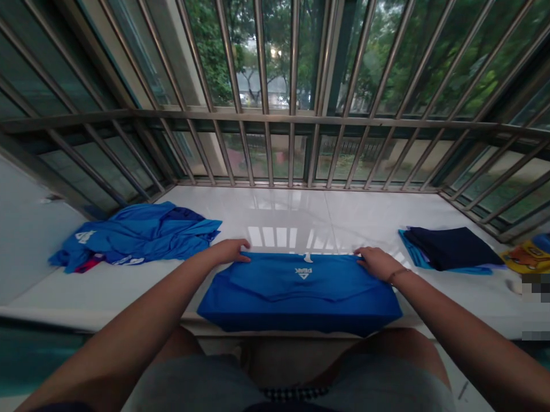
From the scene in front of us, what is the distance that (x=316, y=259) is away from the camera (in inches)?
21.61

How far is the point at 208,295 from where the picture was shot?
49.6cm

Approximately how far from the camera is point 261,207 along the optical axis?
3.643ft

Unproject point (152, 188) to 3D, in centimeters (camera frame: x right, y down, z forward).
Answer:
(-56.9, -11.0, 92.7)

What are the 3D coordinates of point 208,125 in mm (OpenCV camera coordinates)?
(-264, -438, 755)

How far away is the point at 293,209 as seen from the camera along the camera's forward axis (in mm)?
1133

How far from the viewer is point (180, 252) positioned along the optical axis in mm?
611

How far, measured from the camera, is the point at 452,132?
2.021ft

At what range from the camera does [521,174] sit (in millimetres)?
522

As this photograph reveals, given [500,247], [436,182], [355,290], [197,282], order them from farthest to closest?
[436,182], [500,247], [355,290], [197,282]

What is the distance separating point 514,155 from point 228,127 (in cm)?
110.3

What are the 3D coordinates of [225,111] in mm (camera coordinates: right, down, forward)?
(-177, -467, 676)

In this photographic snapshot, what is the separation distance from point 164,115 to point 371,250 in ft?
3.092

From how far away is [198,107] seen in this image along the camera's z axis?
0.704 meters

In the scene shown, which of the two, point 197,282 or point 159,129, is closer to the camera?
point 197,282

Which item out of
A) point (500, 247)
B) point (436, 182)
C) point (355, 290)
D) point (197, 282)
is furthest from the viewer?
point (436, 182)

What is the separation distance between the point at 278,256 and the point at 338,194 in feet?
1.944

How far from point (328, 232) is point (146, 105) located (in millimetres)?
1204

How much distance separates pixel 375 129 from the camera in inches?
29.81

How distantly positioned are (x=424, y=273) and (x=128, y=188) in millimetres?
1133

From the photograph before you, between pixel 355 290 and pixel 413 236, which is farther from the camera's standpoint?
pixel 413 236

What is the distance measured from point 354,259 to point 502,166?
76.1cm
